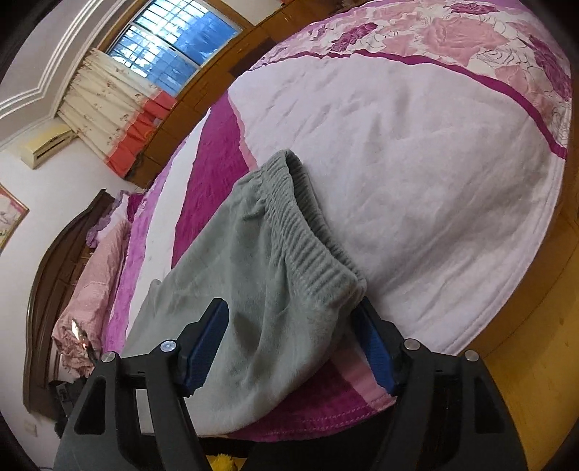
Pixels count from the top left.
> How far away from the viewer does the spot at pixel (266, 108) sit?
It's roughly 31.0 cm from the lens.
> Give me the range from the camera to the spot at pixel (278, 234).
The depth is 12.5 cm.
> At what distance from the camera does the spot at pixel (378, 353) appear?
I'd say 7.5 cm.
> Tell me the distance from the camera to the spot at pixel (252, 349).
12.2 cm or so.
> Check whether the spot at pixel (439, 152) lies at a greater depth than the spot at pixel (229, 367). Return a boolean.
False
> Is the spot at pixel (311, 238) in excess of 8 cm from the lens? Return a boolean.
True
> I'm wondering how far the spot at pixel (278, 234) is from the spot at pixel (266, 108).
Just about 28.2 cm.
